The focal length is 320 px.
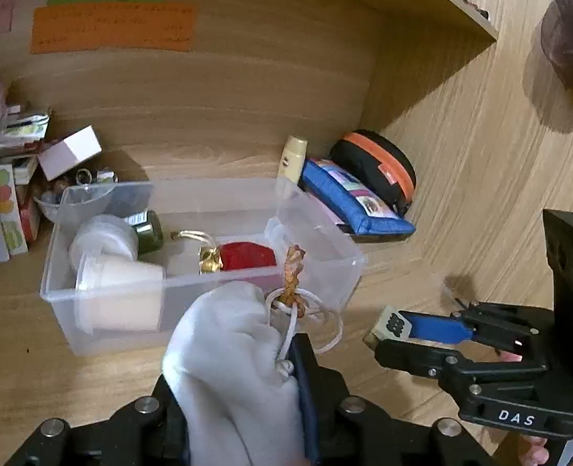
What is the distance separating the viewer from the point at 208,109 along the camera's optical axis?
41.4 cm

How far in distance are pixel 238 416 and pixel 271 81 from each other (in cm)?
45.2

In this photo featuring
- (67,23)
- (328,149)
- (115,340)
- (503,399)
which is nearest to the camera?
(503,399)

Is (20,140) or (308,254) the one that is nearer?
(20,140)

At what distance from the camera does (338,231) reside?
30.2cm

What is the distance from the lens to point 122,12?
0.280 m

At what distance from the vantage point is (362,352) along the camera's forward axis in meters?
0.284

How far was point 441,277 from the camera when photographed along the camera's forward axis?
43.7cm

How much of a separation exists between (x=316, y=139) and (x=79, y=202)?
38.8 centimetres

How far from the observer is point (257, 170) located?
0.512 metres

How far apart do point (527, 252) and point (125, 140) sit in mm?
538

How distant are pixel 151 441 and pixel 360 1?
558 mm

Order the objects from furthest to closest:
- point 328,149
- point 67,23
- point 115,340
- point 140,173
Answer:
point 328,149
point 140,173
point 67,23
point 115,340

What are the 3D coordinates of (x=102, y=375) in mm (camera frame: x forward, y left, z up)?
(194, 137, -106)

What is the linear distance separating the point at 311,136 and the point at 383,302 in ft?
0.998

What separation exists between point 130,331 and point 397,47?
1.786 feet

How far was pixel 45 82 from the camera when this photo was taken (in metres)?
0.274

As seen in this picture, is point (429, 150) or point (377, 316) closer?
point (377, 316)

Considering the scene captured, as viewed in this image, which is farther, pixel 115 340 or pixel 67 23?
pixel 67 23

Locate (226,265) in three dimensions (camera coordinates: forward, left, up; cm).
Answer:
(30.9, 5.9, -3.1)

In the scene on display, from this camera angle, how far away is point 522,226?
328 mm

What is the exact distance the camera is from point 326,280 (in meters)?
0.271

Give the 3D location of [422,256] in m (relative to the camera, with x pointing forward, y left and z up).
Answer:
(0.471, -0.213, -0.033)
